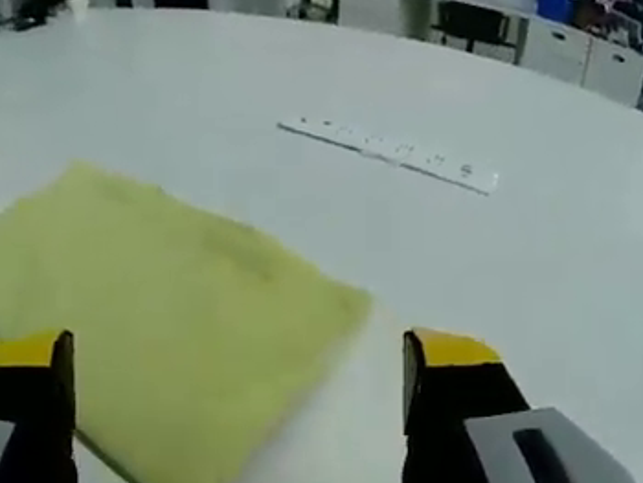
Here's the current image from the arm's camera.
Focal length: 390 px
What's the straight distance from the table located at (x=541, y=278) over to the thin white strip located at (x=395, y=153)? (Unit: cm)

23.9

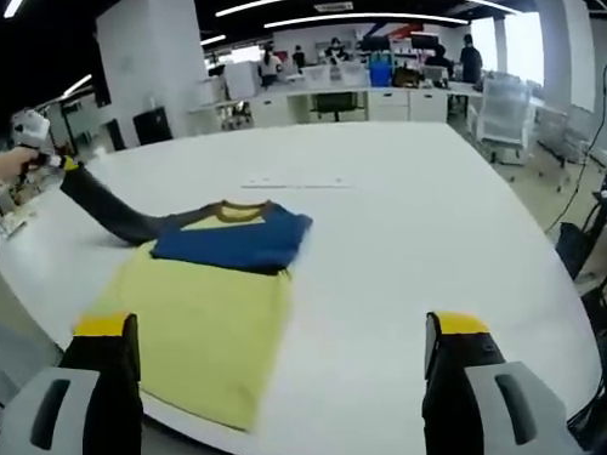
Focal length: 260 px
What's the straight distance from the white table located at (x=408, y=240) over to the yellow shirt located at (x=202, y=331)? (Unit: cm)

36.3

